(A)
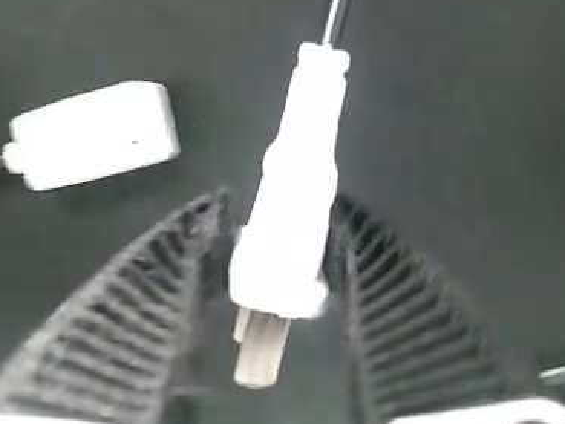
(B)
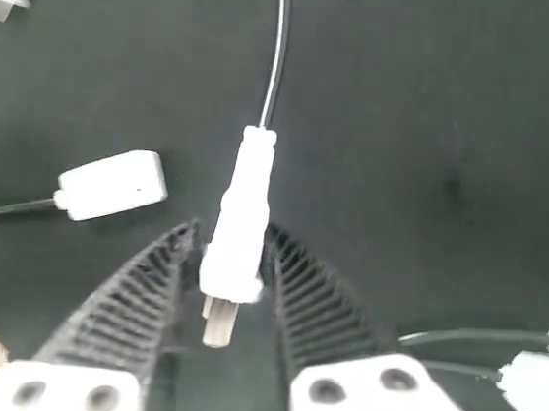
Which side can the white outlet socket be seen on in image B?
left
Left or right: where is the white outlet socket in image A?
left
